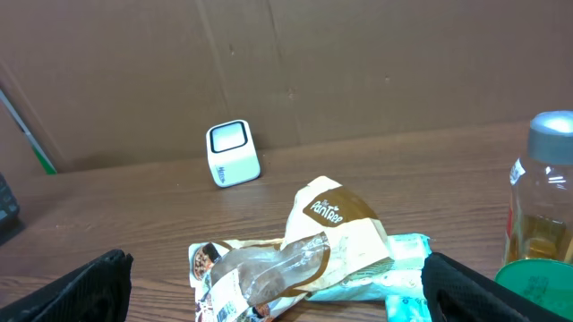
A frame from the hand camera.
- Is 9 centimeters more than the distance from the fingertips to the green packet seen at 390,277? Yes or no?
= no
